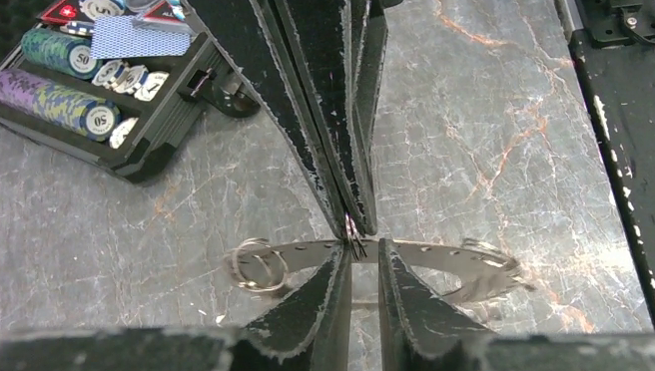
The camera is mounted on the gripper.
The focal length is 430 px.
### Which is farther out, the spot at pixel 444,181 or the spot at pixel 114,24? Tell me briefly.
The spot at pixel 114,24 is further away.

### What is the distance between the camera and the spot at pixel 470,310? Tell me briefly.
I'd estimate 31.8 cm.

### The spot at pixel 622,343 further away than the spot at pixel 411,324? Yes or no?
No

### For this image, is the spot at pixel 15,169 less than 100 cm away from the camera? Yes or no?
Yes

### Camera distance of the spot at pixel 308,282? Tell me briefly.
Roughly 10.6 cm.

